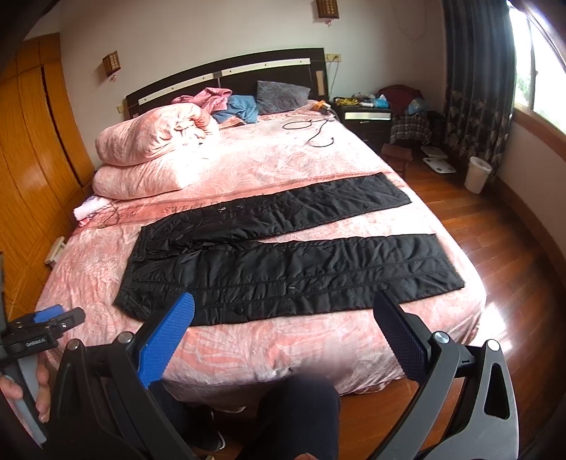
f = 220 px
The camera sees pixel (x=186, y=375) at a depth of 34.7 cm.
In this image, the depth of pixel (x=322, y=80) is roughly 161.7 cm.
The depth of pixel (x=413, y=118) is 167.7 cm.
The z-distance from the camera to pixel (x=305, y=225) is 59.8 cm.
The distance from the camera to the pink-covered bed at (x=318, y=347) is 36.1 cm.
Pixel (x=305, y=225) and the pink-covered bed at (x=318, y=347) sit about 33.2 cm from each other.
